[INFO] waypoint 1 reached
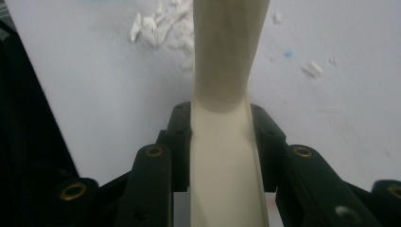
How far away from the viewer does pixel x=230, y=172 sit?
7.6 cm.

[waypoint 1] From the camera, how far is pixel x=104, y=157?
16.1 cm.

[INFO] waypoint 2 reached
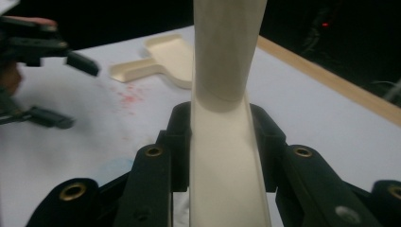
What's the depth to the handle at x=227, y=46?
7.6 cm.

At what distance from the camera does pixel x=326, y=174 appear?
6.1 cm.

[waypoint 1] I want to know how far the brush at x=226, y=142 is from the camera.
8.4 cm.

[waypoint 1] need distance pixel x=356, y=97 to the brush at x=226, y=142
19.5 cm.

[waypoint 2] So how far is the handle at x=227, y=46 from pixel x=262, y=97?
29.0 cm.

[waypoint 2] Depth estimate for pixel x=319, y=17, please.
159.0 cm.

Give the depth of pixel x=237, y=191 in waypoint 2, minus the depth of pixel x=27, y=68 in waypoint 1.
-16.3 cm.

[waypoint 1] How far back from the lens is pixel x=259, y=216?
6.6 cm.

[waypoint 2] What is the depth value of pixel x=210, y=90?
9.3 cm.

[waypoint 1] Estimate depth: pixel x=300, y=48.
22.5 cm.

